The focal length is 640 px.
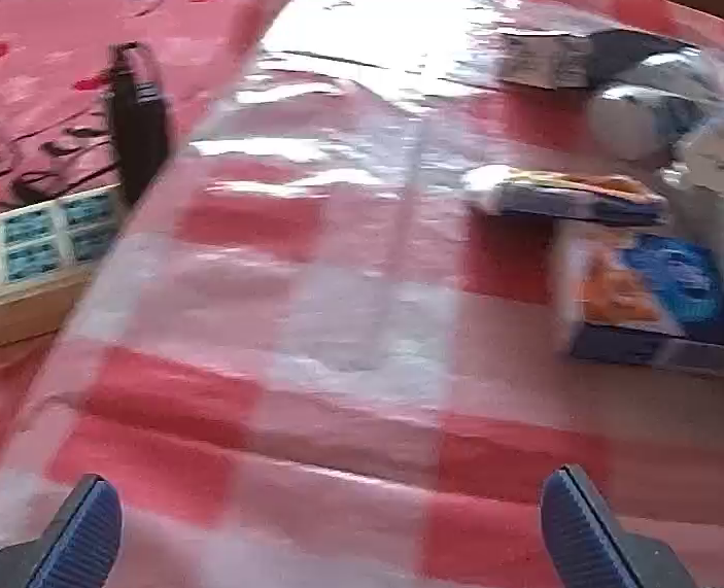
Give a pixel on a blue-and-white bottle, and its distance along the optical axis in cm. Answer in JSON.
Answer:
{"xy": [639, 103], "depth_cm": 28.0}

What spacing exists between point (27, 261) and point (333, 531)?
0.848 ft

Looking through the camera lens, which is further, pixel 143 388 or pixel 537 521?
pixel 143 388

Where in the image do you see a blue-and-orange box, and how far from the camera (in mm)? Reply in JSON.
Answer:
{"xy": [649, 299], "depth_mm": 202}

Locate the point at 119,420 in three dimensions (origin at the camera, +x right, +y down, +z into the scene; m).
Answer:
(-0.075, 0.039, 0.184)

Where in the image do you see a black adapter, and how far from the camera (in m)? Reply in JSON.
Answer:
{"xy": [139, 113], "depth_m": 0.341}

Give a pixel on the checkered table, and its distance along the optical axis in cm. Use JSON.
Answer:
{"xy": [340, 360], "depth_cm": 20.8}

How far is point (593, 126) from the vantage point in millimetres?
305

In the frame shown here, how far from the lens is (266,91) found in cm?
32.1

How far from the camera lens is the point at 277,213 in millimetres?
256

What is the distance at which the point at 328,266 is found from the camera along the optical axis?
23.8 cm

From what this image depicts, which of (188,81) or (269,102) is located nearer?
(269,102)

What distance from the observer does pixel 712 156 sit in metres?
0.240

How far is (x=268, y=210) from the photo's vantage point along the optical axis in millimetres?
257

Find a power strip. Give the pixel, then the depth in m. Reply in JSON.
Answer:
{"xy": [31, 257], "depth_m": 0.330}

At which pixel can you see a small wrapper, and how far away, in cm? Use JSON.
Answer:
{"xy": [566, 196], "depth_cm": 22.6}

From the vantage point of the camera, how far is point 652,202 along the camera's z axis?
22.9 centimetres

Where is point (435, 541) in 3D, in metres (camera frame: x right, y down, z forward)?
(0.021, 0.069, 0.167)

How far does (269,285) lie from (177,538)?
100mm

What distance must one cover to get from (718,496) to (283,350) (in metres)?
0.155

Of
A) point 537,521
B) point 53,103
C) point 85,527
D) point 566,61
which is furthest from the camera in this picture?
point 53,103

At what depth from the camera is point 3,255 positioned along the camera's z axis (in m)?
0.329

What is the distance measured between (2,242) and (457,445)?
29.8 cm
